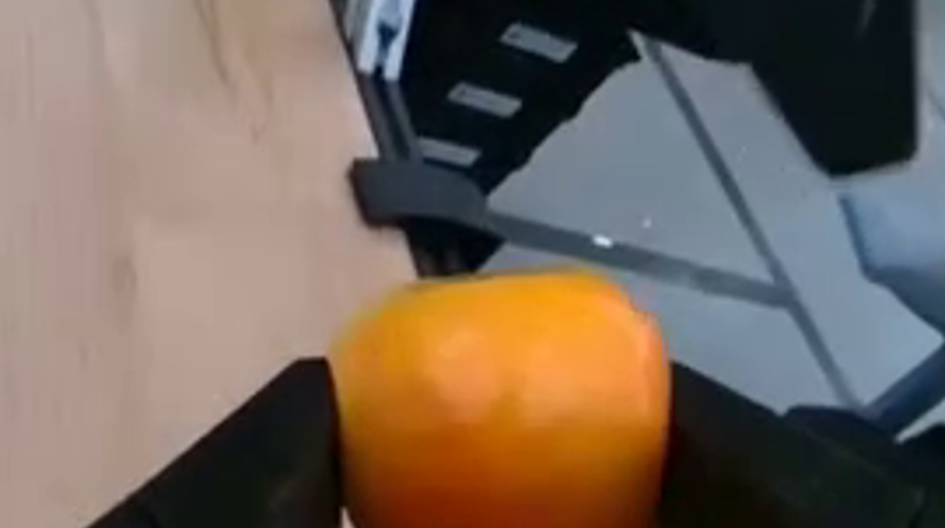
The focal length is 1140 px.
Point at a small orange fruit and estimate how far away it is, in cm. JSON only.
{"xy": [498, 456], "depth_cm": 8.9}
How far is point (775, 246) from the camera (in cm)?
250.4
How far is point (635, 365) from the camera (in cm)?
9.5
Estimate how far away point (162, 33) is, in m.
0.388
